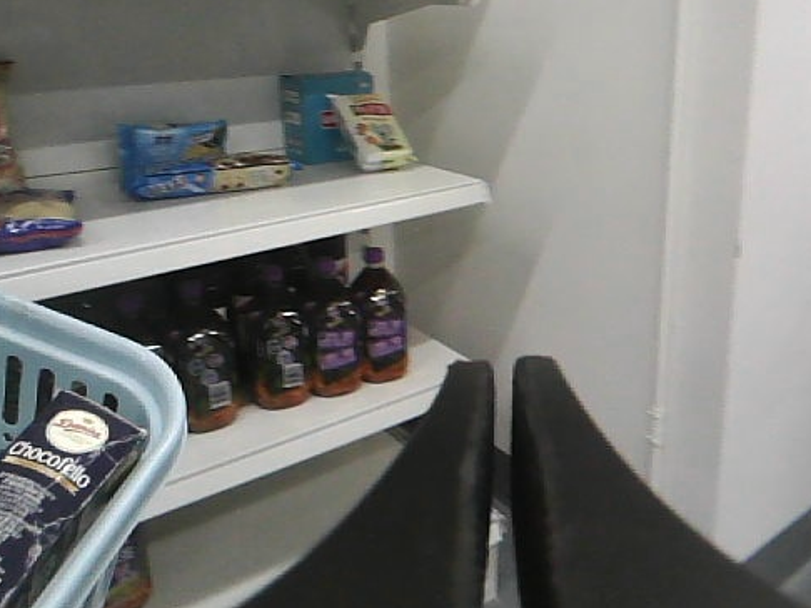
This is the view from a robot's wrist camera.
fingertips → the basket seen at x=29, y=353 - 0.364 m
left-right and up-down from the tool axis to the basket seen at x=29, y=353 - left 0.223 m / down 0.136 m
